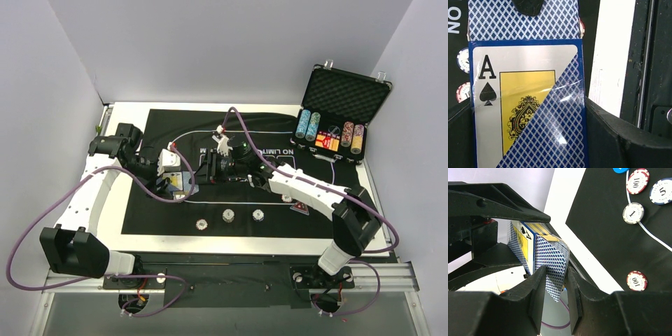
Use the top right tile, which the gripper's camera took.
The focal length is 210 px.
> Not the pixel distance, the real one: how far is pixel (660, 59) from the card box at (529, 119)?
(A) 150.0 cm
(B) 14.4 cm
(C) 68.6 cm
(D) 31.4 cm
(D)
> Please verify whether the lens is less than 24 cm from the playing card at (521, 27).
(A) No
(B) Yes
(B)
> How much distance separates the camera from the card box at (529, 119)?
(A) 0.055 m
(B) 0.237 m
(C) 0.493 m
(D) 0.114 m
(D)
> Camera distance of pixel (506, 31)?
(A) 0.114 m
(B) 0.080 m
(A)
